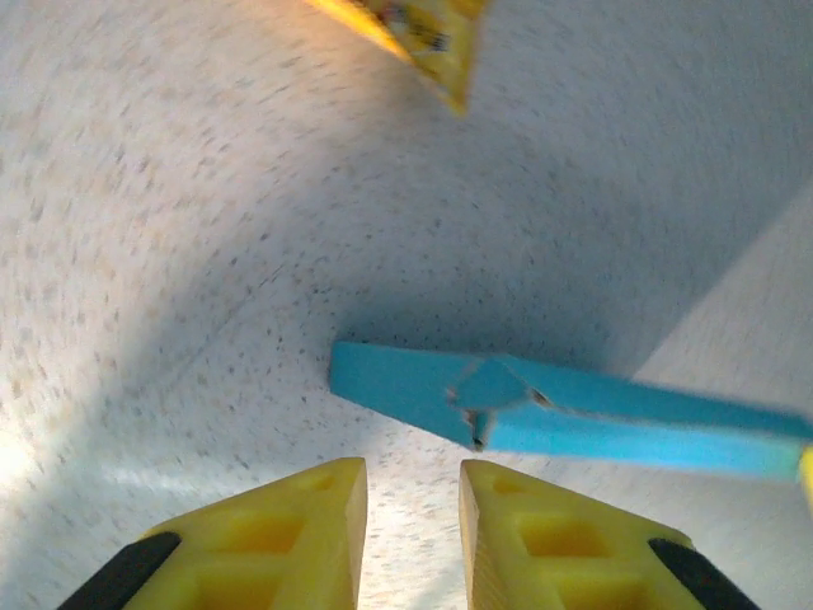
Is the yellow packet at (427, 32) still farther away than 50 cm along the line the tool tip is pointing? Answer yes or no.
no
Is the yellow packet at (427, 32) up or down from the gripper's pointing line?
up
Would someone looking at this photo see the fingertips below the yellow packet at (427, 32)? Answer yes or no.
yes
